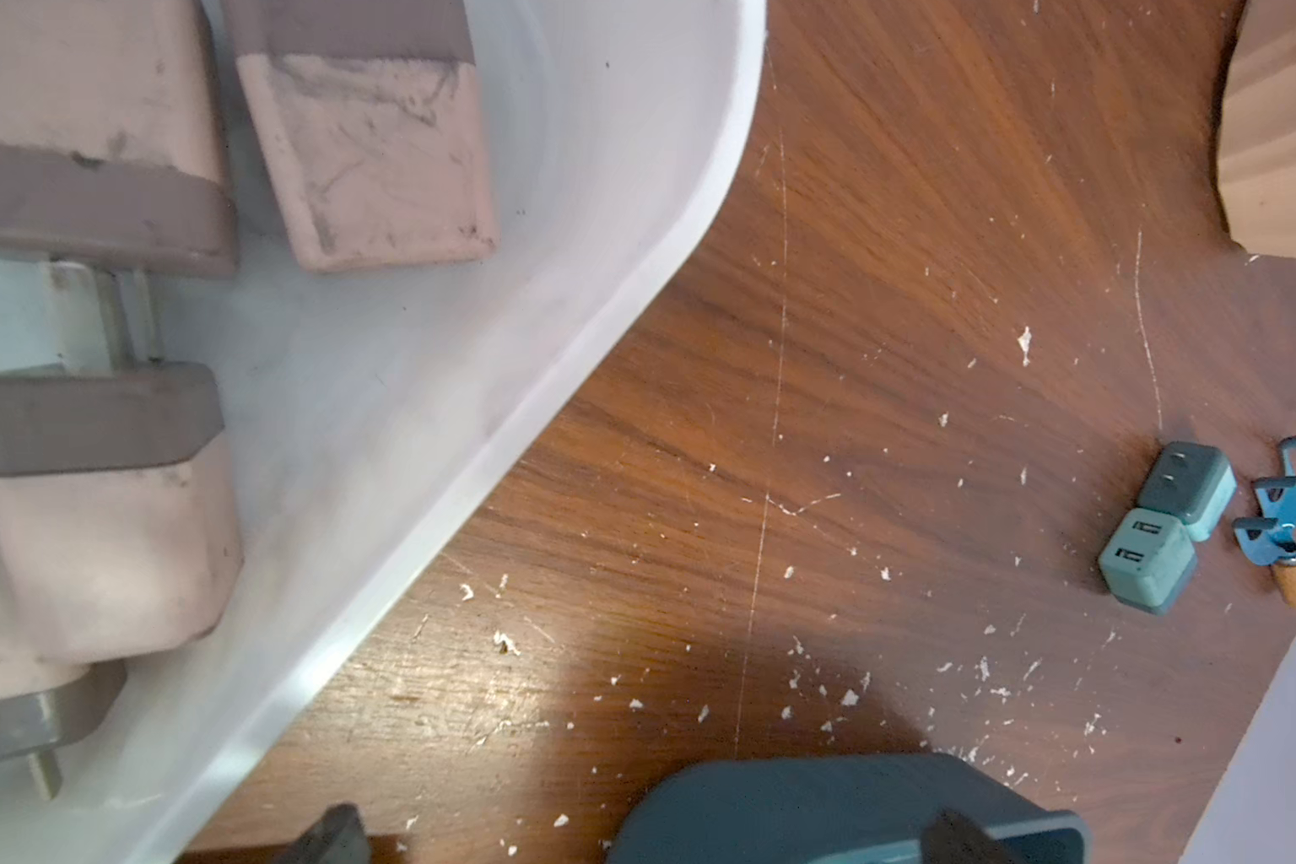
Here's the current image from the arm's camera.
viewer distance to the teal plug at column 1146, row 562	12.2 in
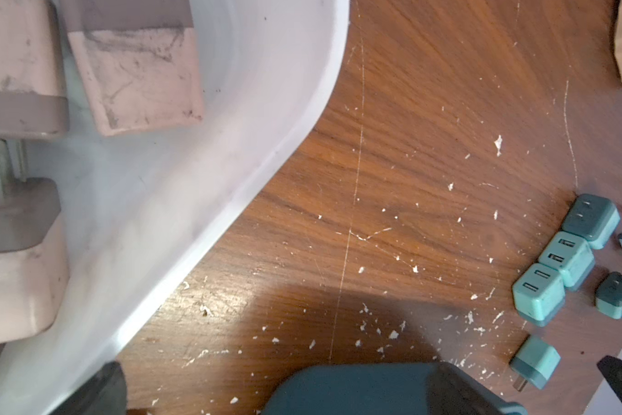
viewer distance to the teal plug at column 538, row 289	11.8 in
